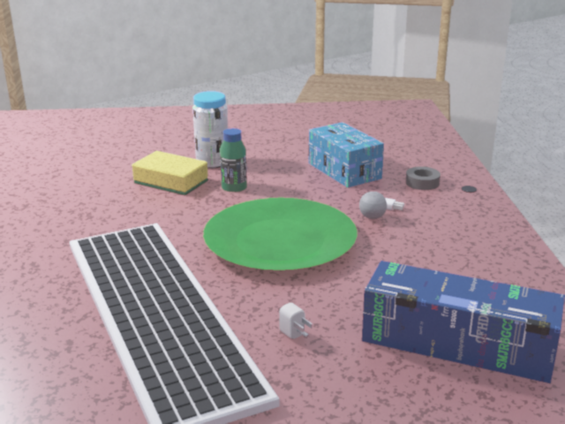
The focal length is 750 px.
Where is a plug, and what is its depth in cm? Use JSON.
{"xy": [293, 321], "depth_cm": 87.2}
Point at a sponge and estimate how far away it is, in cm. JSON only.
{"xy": [170, 172], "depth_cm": 123.8}
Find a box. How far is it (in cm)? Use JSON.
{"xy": [346, 154], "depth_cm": 124.4}
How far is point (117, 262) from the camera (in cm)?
102.0
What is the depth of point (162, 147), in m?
1.435
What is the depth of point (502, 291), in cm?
84.3
